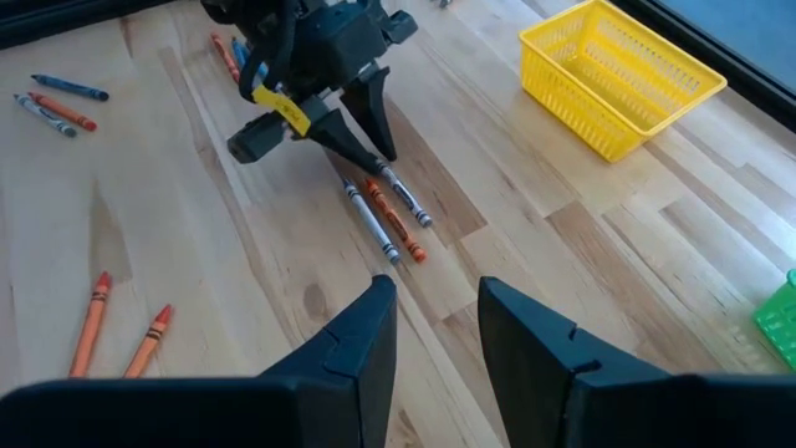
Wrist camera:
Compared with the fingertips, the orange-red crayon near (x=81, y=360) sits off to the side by 237 mm left.
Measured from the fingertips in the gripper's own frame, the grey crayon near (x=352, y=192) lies 57 mm left, 41 mm down and 239 mm forward.
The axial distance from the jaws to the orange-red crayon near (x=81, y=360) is 130 mm.
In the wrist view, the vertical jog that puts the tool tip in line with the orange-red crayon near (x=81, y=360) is 131 mm down.
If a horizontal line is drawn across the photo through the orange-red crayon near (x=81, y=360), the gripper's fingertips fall above it.
